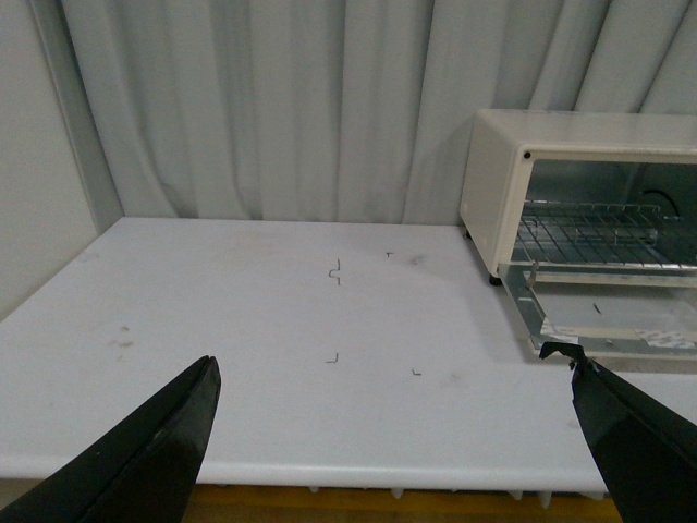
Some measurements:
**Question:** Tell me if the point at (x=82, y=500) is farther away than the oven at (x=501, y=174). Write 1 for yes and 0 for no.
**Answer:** 0

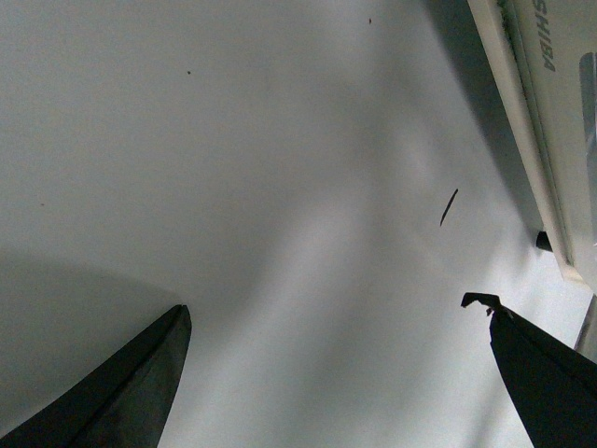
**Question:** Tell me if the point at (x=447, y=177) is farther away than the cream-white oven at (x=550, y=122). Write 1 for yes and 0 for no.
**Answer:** 1

